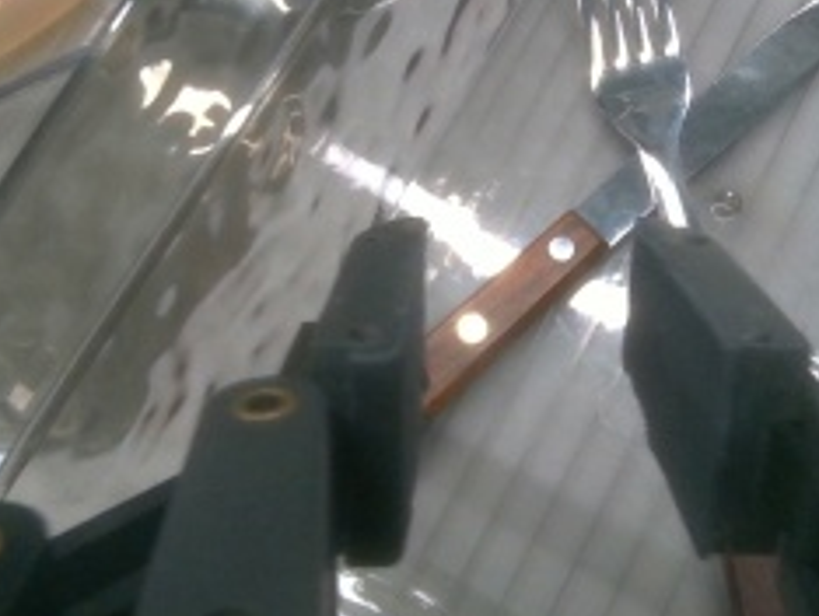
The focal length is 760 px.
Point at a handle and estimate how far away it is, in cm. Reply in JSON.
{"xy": [558, 257], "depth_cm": 18.6}
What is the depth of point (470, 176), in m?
0.20
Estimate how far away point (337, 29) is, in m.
0.14
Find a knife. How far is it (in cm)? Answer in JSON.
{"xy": [768, 75], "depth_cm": 19.7}
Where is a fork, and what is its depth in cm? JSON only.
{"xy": [638, 71], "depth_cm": 20.3}
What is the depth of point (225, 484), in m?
0.06
